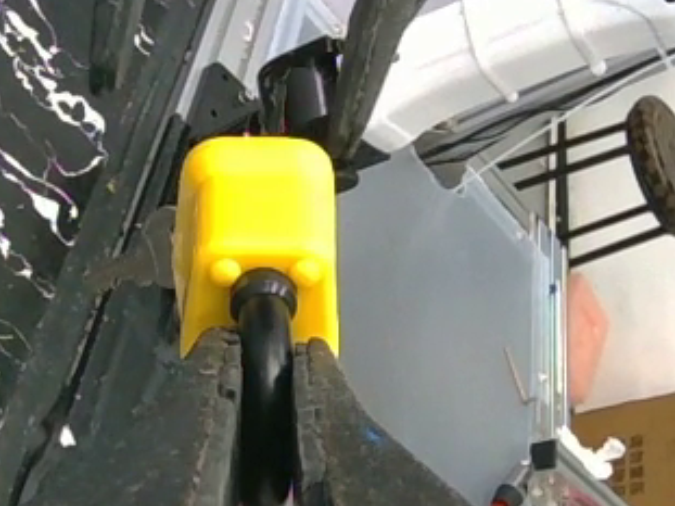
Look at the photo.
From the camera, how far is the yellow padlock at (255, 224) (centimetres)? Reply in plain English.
Seen from the camera, the yellow padlock at (255, 224) lies at a depth of 15.2 cm.
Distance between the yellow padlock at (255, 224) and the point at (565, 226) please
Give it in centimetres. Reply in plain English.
The real-world distance between the yellow padlock at (255, 224) and the point at (565, 226) is approximately 306.2 cm.
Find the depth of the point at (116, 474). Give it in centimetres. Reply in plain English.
The depth of the point at (116, 474) is 8.7 cm.
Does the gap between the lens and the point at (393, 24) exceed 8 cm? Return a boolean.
true
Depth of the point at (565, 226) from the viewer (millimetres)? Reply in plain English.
Along the camera's viewing axis, the point at (565, 226) is 3119 mm out.
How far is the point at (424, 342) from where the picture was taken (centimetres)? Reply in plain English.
Measured from the camera, the point at (424, 342) is 84.5 cm away.
